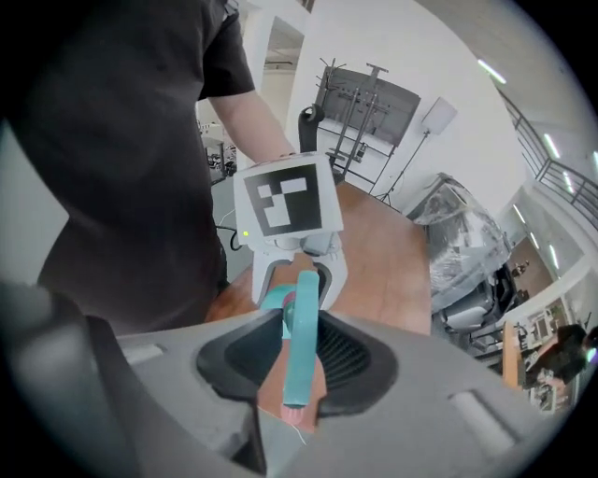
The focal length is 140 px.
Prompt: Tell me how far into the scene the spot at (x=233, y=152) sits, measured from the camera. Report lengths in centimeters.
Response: Roughly 289.5 centimeters

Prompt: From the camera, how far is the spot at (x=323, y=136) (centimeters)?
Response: Roughly 168.3 centimeters

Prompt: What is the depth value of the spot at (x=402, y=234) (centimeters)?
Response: Roughly 58.8 centimeters

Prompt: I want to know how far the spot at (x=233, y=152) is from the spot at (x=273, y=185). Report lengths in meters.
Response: Roughly 3.867 meters

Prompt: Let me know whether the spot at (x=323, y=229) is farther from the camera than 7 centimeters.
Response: Yep

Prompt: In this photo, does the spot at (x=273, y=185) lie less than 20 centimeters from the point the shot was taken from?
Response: Yep

